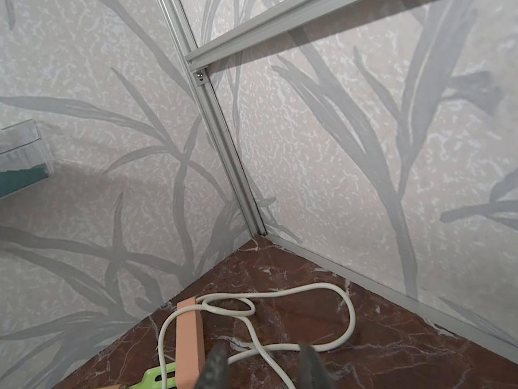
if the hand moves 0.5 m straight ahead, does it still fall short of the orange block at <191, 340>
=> No
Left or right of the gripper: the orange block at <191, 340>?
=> Left
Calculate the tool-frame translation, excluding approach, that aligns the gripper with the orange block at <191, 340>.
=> 0.102 m left, 0.311 m down
